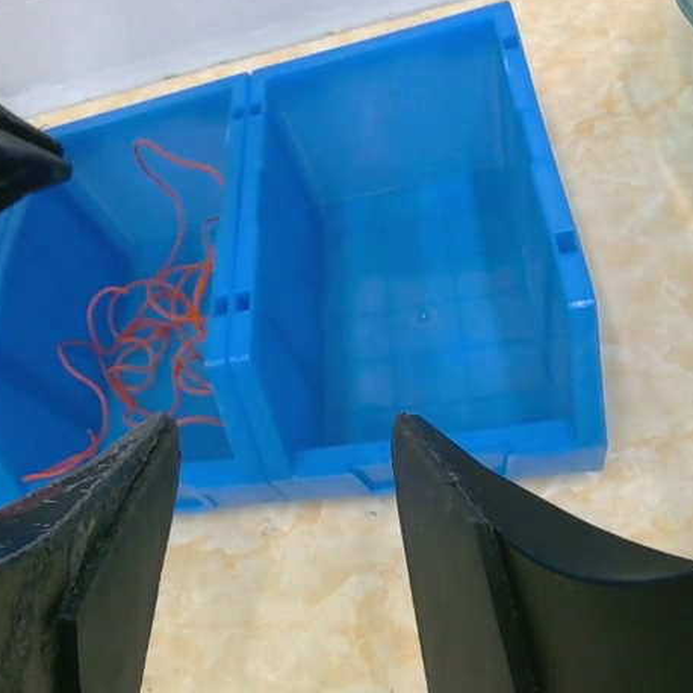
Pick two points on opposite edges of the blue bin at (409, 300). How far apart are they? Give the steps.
Actual size ≈ 15.1 cm
Opposite edges: (233, 270), (575, 234)
Apparent size = √((575 − 233)² + (270 − 234)²) = 344 px
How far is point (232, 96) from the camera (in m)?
0.393
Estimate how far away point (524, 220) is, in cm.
35.7
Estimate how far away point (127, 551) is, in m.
0.103
